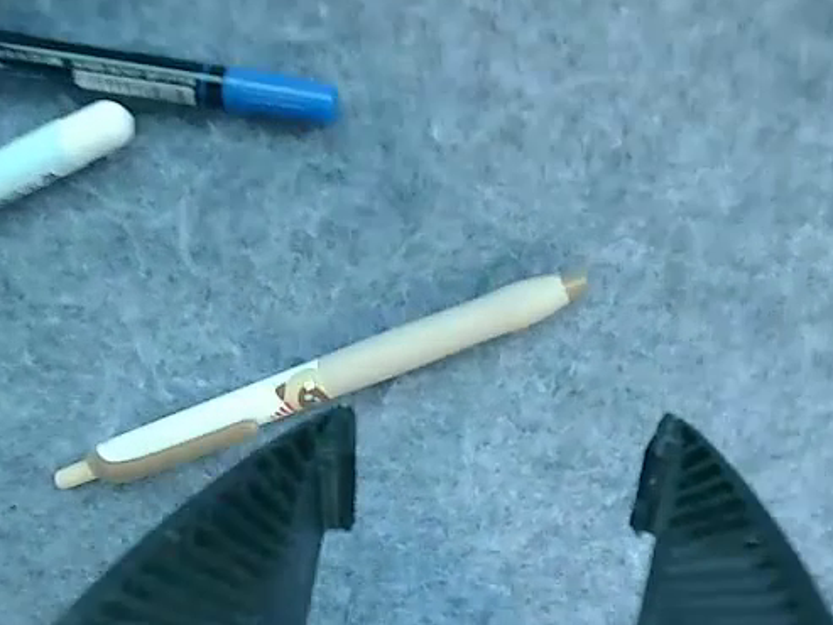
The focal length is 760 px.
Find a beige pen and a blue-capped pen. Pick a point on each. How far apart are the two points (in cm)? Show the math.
Beige pen: pixel (343, 372), depth ≈ 18.5 cm
Blue-capped pen: pixel (107, 75), depth ≈ 17.5 cm
Offset in the image plane ≈ 8.7 cm
Depth offset = 18.5 − 17.5 = 1.0 cm
Straight-line distance = √(offset in the image plane² + depth offset²) = √(8.7² + 1.0²) = 8.8 cm
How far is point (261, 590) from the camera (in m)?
0.09
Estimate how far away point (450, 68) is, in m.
0.18
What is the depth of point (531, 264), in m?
0.18
